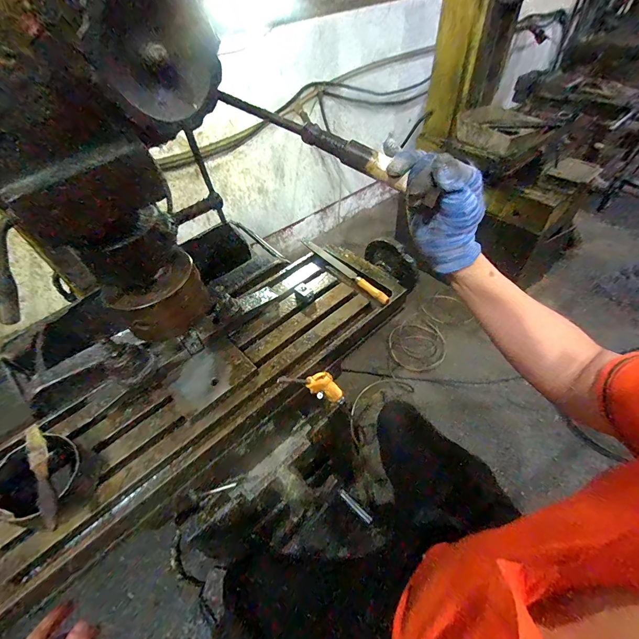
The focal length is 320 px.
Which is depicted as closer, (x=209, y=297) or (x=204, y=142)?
(x=209, y=297)

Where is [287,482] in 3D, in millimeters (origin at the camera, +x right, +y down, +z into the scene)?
(-59, 305, 597)

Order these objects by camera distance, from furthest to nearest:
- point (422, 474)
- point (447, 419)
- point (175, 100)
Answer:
point (447, 419), point (422, 474), point (175, 100)

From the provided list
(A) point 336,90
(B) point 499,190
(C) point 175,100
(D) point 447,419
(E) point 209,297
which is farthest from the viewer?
(A) point 336,90

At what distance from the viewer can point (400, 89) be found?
1.976 meters

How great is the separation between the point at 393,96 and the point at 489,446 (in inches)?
80.11

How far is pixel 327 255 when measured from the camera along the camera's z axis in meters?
0.735

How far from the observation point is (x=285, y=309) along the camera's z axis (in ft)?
2.079

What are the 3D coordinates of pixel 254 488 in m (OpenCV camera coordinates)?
(-0.119, 0.309, 0.584)

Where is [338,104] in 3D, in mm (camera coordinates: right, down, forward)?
(111, -1251, 1860)

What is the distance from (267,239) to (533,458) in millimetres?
1769

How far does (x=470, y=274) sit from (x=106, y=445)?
552 millimetres

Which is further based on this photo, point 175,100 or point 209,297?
point 209,297

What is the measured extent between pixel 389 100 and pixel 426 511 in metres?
2.253

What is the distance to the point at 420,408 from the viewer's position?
143.0 cm

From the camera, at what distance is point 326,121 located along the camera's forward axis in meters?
1.892

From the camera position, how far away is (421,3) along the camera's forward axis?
1.747 metres

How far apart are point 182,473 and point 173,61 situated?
493mm

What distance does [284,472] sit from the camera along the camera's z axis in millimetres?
604

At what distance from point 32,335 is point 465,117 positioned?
150.8cm

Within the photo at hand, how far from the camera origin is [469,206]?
0.932 feet

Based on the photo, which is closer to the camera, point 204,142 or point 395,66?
point 204,142

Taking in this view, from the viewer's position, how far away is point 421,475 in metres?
0.645
